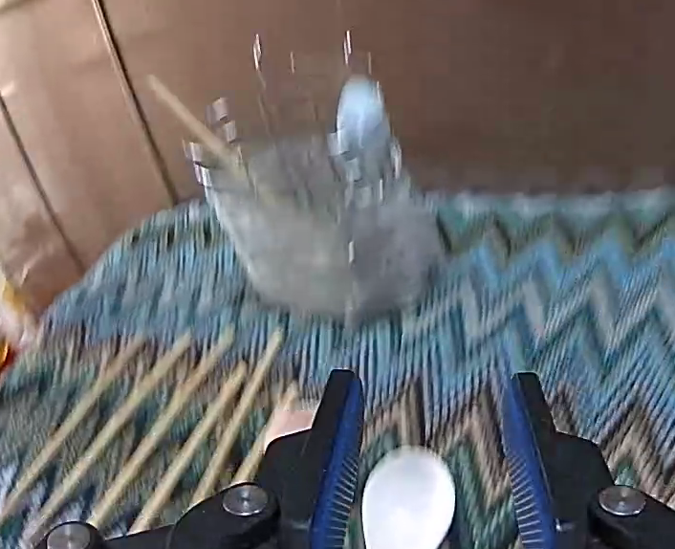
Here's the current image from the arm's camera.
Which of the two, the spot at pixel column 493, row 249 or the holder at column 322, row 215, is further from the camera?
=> The spot at pixel column 493, row 249 sits farther back.
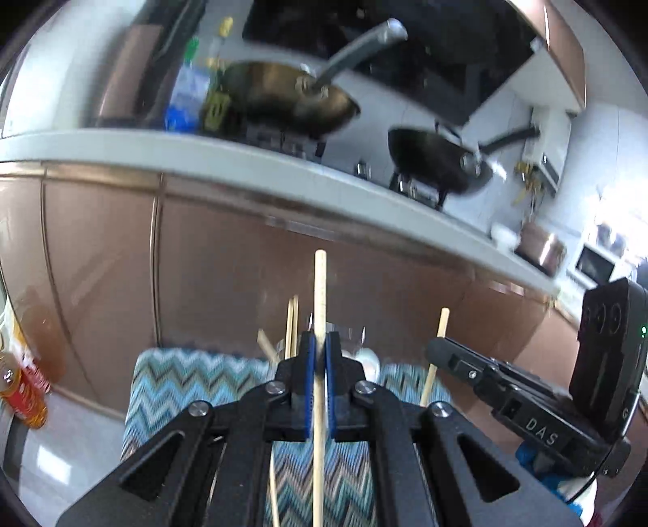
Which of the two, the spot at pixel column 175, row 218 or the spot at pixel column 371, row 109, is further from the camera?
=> The spot at pixel column 371, row 109 sits farther back.
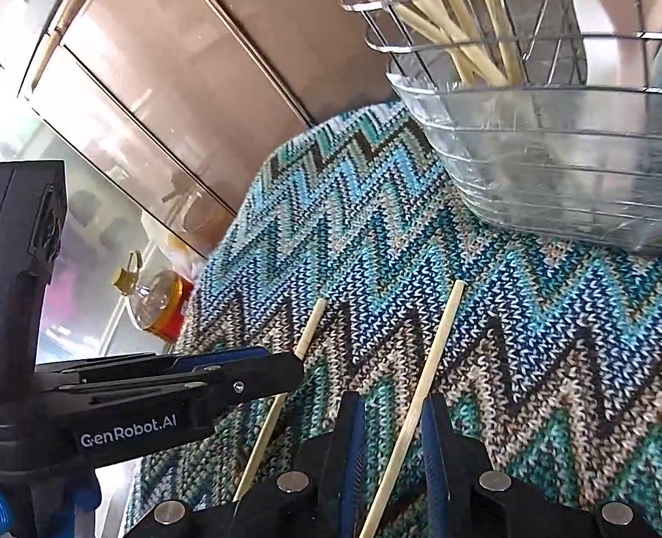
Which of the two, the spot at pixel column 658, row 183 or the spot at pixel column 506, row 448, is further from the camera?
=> The spot at pixel column 506, row 448 sits farther back.
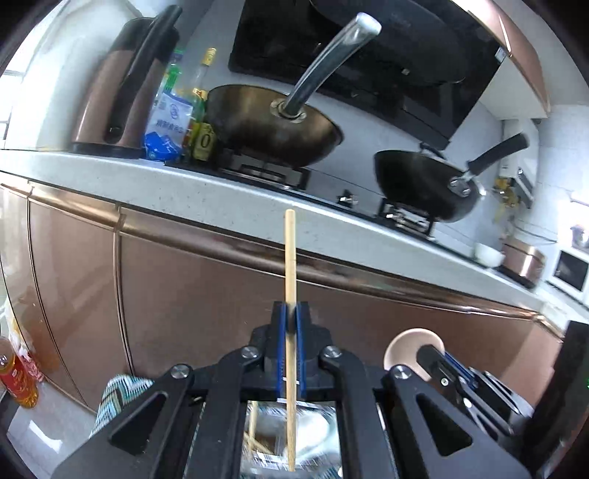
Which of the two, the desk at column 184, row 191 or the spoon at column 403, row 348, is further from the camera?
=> The desk sits farther back.
